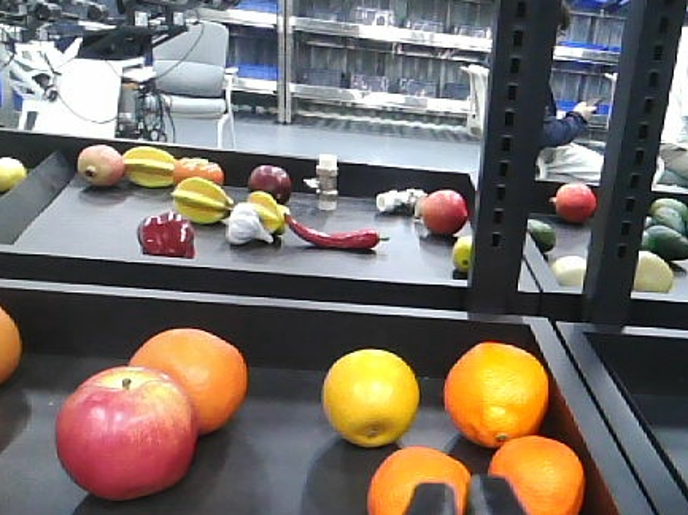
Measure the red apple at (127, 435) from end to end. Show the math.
True size ≈ 9.7 cm
Edge pixels: (127, 366), (127, 498)
Size in pixels = 498 - 366 = 132 px
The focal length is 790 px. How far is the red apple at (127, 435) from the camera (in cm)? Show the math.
Depth = focal length * true size / size in pixels = 790 * 9.7 / 132 = 58.1 cm
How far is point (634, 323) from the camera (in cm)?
93.4
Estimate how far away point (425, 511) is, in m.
0.10
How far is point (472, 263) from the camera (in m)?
0.83
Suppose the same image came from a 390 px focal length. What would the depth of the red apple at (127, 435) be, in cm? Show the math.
Depth = focal length * true size / size in pixels = 390 * 9.7 / 132 = 28.7 cm
